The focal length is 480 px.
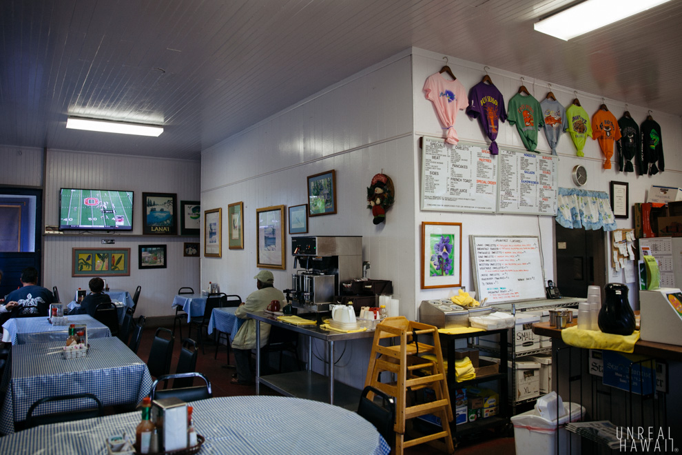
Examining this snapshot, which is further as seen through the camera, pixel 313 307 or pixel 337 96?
pixel 337 96

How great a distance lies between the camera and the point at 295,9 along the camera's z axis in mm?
3773

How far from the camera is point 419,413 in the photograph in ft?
11.9

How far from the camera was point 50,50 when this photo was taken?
4.49 meters

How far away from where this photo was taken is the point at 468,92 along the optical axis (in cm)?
483

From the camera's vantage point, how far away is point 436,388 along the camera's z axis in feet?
12.5

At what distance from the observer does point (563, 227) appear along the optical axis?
5.67 metres

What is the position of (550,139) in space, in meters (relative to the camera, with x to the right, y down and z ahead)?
(2.38, -1.00, 5.45)

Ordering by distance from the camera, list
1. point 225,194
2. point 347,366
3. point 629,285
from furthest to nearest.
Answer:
point 225,194, point 629,285, point 347,366

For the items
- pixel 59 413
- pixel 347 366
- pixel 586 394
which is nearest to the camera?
pixel 59 413

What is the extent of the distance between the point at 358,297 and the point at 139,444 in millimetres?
2848

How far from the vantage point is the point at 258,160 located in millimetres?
7242

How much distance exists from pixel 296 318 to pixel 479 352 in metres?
1.75

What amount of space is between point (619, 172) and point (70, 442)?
21.4 ft

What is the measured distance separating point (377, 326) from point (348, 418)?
1584 millimetres

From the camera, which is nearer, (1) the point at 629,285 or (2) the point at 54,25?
(2) the point at 54,25

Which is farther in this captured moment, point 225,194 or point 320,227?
point 225,194

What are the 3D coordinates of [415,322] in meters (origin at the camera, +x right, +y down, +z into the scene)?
(0.63, 0.80, 4.07)

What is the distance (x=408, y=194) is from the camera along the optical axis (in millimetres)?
4492

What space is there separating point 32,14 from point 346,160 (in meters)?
3.09

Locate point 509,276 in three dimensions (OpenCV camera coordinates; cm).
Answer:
(177, 51, 503)

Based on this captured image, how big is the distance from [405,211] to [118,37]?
3.02m

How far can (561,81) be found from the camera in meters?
5.47
